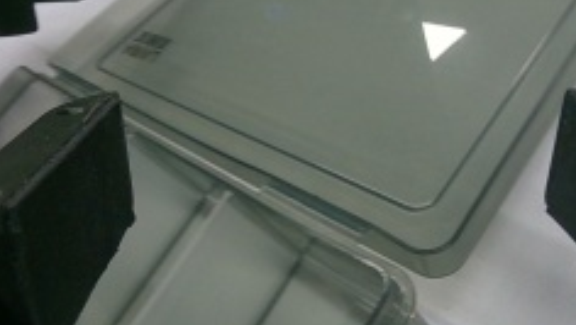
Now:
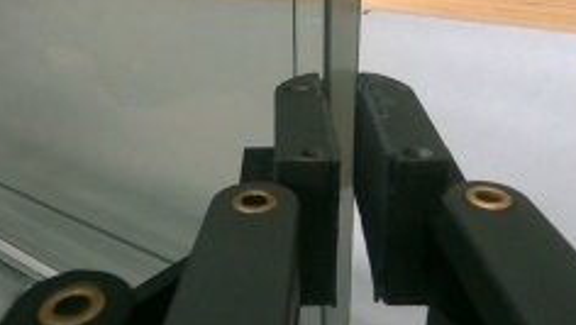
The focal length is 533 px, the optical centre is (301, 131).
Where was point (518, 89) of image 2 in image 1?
out of view
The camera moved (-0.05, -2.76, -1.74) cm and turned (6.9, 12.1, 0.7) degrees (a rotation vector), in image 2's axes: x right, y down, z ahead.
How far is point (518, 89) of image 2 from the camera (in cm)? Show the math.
Same point in image 1: out of view, so can't triangulate
Depth ≈ 21.0 cm
